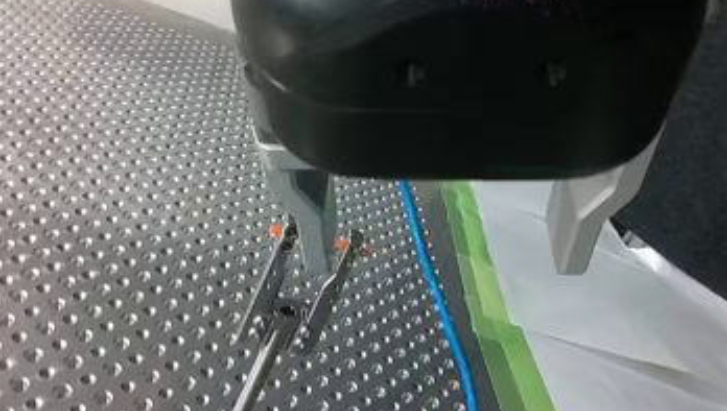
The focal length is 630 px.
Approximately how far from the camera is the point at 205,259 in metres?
0.456

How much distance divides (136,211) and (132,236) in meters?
0.031

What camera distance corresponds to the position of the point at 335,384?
0.403 meters

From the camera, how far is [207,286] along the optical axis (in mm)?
435

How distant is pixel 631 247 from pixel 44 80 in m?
0.730

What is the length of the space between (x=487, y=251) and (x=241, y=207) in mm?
251

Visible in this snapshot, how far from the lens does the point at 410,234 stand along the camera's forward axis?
59.1 centimetres

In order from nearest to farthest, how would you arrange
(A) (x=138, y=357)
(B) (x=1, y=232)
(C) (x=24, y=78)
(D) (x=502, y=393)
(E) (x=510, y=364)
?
(A) (x=138, y=357), (B) (x=1, y=232), (D) (x=502, y=393), (E) (x=510, y=364), (C) (x=24, y=78)

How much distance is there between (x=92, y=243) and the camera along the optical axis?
428 millimetres

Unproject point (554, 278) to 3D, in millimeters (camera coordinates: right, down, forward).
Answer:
(199, 76, 649)

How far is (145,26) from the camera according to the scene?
29.45 inches

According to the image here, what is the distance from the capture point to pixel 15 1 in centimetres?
67.4

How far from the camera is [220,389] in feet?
1.223

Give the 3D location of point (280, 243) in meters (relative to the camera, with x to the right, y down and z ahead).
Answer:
(-0.030, 0.014, 0.235)

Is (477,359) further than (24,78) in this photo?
No

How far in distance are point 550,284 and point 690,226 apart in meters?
0.302

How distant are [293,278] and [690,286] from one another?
1.867 feet

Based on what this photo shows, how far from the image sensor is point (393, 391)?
1.369 feet

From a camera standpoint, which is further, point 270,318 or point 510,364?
point 510,364

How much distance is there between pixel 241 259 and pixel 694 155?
632 millimetres

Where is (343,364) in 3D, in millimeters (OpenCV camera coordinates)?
(-13, 106, 423)

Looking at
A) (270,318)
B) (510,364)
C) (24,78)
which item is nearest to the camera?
(270,318)
